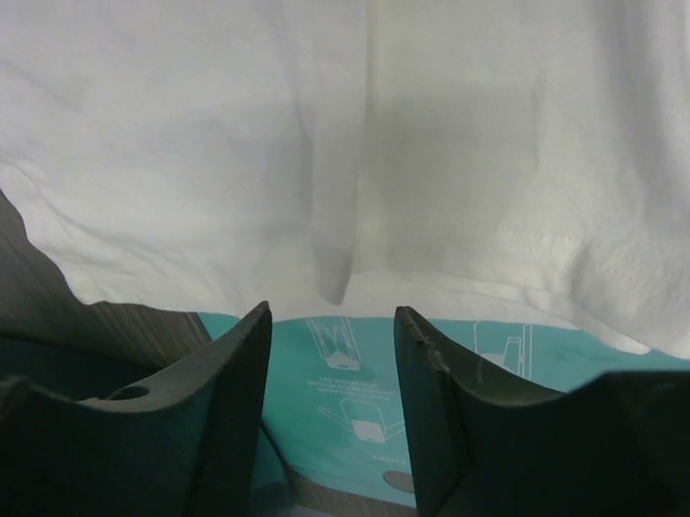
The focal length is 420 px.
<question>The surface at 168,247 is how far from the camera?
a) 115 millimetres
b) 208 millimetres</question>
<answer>b</answer>
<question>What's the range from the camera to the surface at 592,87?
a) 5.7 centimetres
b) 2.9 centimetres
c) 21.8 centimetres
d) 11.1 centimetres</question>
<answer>d</answer>
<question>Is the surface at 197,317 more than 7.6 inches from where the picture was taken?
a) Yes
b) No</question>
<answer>a</answer>
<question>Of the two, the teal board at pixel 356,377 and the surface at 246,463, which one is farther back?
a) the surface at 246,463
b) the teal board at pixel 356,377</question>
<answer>b</answer>
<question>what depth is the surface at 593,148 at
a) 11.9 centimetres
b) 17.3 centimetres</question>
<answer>a</answer>
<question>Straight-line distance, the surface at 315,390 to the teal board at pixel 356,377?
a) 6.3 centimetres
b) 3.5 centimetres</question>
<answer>b</answer>
